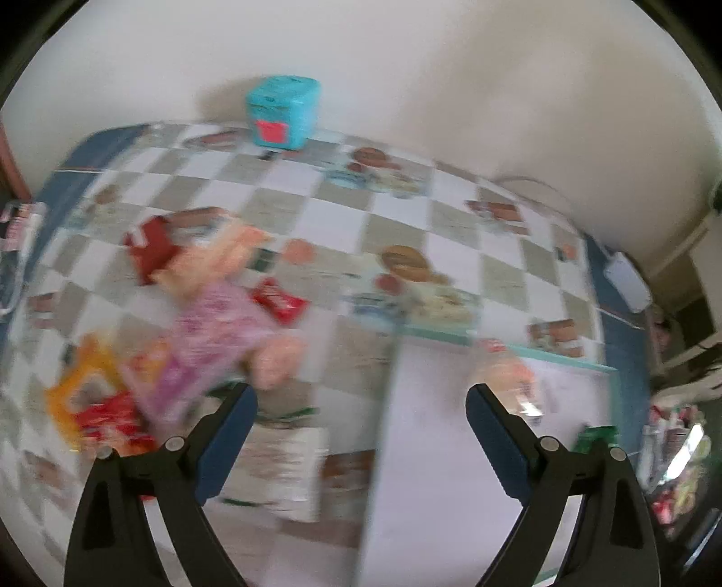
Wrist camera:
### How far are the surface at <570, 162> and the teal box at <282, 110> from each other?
404 mm

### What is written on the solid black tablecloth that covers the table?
The tablecloth is not solid black; it has a grey and white checkered pattern with printed pictures.

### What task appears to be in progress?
Packaged items from the table appear to be being sorted into a container.

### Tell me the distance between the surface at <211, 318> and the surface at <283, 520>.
149 mm

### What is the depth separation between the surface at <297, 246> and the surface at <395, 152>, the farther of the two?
89 mm

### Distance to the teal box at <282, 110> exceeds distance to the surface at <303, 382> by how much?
51 mm

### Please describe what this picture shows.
The picture shows a two-fingered black gripper above a table with a checkered cloth, on which there are assorted colorful packets, a small teal box near the wall, and a white container with a green rim holding a few items.

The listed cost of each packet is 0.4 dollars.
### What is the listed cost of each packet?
The listed cost of each packet is 0.4 dollars.

